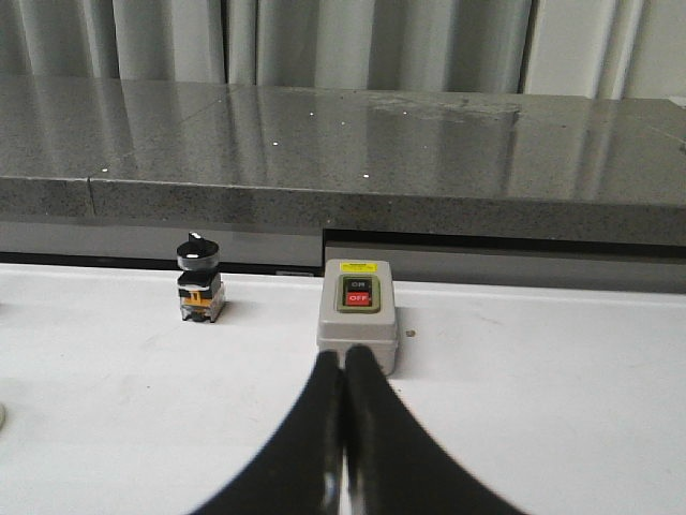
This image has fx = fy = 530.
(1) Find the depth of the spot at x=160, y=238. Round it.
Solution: Estimated at 54cm.
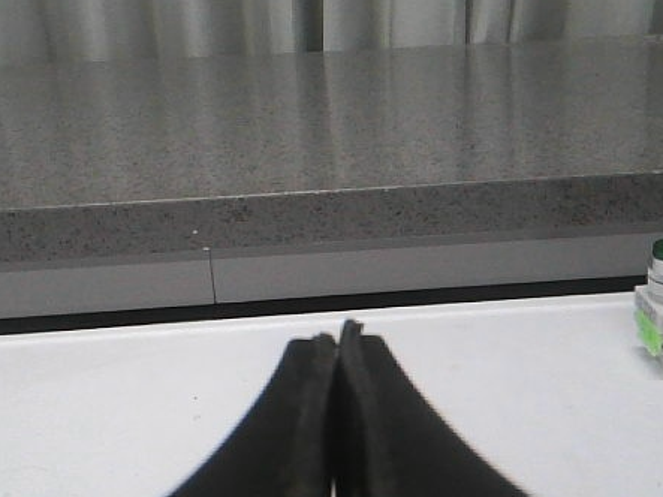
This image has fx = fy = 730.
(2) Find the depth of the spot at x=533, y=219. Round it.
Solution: Estimated at 52cm.
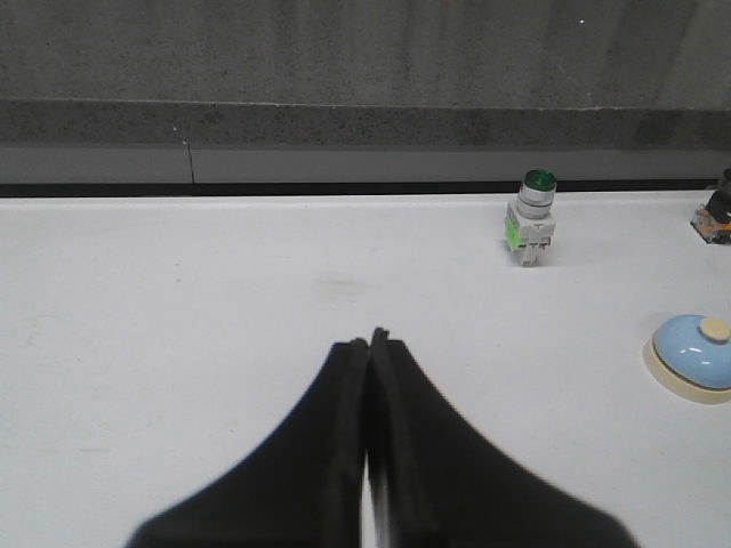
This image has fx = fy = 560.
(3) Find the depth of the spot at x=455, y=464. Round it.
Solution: Estimated at 7cm.
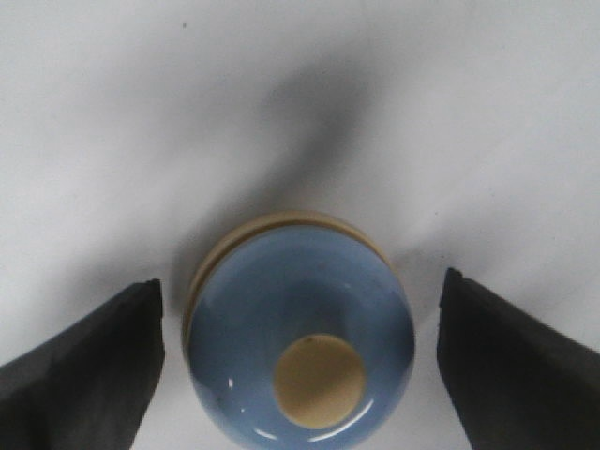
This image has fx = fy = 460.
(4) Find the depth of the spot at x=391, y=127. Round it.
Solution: Estimated at 14cm.
